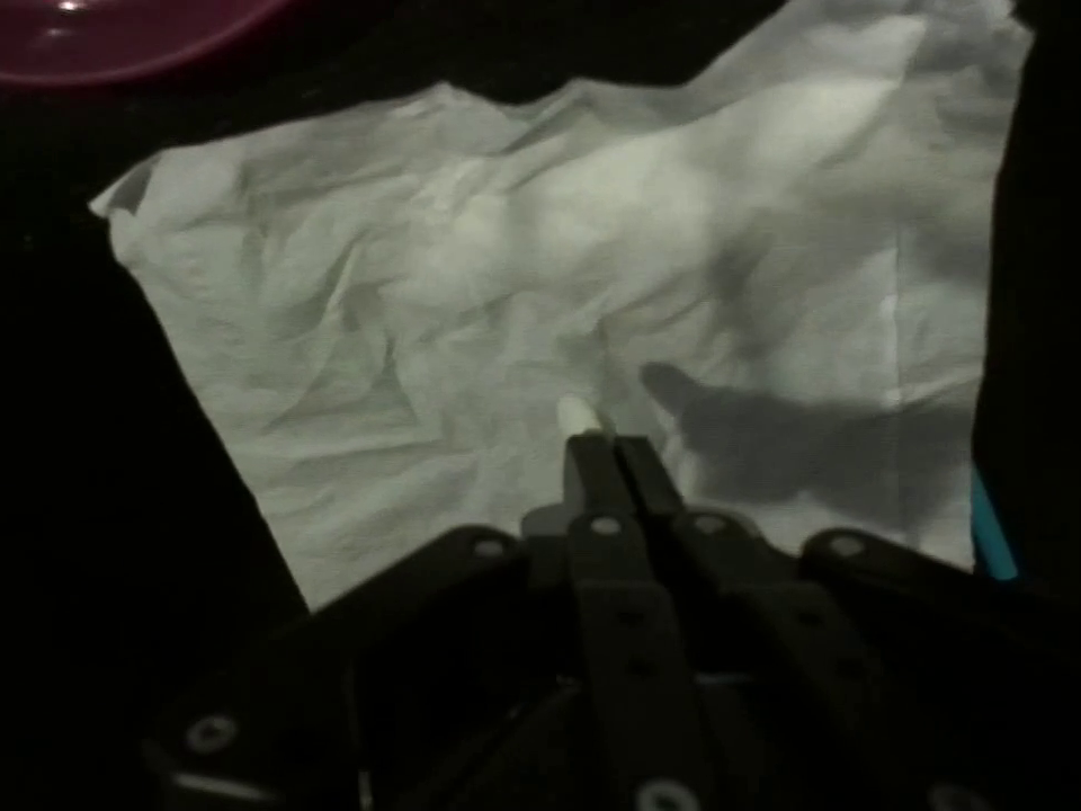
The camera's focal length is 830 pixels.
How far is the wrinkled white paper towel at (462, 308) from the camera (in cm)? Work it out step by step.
Actual span ≈ 20.2 cm
Edge pixels: (166, 328), (985, 274)
Apparent span = sqrt((985 - 166)^2 + (328 - 274)^2) = 821 px
Distance = focal length * actual span / apparent span = 830 * 20.2 / 821 = 20.4 cm
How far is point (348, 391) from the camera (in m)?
0.229
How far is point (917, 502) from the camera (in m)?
0.230
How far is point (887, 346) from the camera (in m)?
0.198
